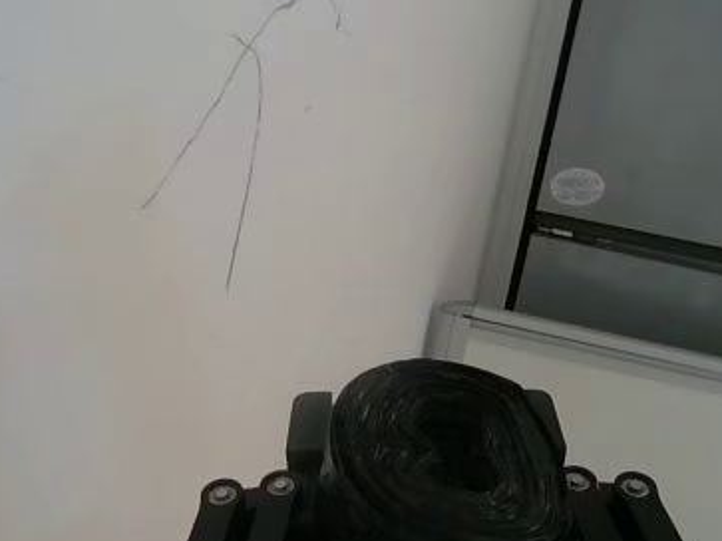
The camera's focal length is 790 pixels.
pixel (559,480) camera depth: 5.6 inches
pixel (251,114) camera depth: 15.0 inches
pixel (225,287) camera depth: 15.6 inches
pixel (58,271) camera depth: 10.8 inches
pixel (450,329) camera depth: 36.4 inches
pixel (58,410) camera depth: 11.5 inches
